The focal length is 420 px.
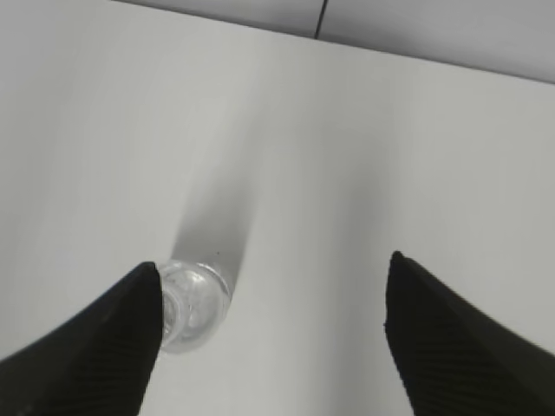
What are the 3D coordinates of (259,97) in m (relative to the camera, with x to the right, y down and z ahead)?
(-0.019, -0.092, 0.410)

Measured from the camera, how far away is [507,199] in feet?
1.313

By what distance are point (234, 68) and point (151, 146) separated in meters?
0.110

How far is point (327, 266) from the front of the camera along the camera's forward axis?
380 mm

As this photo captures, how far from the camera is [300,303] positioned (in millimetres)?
373

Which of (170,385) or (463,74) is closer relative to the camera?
(170,385)

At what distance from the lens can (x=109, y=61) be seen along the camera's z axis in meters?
0.411

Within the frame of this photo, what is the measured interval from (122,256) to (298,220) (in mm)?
158

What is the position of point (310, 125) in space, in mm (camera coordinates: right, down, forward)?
(30, -65, 406)

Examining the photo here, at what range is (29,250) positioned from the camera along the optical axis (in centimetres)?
37.3

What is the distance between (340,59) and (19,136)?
12.20 inches

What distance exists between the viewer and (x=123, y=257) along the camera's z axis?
374mm

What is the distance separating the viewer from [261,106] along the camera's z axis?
408mm

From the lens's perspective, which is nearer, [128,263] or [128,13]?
[128,263]

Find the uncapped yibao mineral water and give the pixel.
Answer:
(192,303)

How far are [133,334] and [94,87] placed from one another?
365mm

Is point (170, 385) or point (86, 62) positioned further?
point (86, 62)

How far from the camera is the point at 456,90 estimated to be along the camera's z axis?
420 mm
